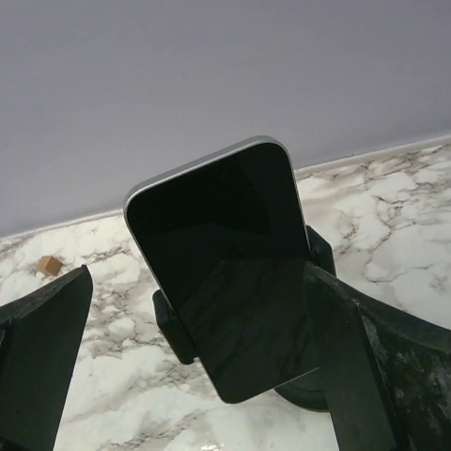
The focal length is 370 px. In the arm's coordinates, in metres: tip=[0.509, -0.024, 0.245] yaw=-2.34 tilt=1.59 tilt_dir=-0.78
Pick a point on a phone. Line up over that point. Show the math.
Phone: at (224, 210)
Spot straight below the gripper: (232, 313)
Gap right in the picture ≈ 0.017 m (as if seen from straight overhead; perspective puts the point's pixel left of the landing spot)
Gap up in the picture ≈ 0.021 m
Picture right, in the arm's axes = (cos(yaw), sin(yaw)) = (cos(-2.34), sin(-2.34)) = (-0.696, -0.718)
Picture up, in the arm's axes = (-sin(yaw), cos(yaw)) = (0.718, -0.696)
Move = gap right × picture right + gap up × picture up = 0.017 × (-0.696, -0.718) + 0.021 × (0.718, -0.696) = (0.003, -0.027) m
Goal = tip + move = (0.509, -0.024) + (0.003, -0.027) = (0.512, -0.051) m
Distance to move = √(0.003² + (-0.027)²) = 0.027 m
Lined up to begin with (within 0.02 m)? 0.027 ≥ 0.02, so no
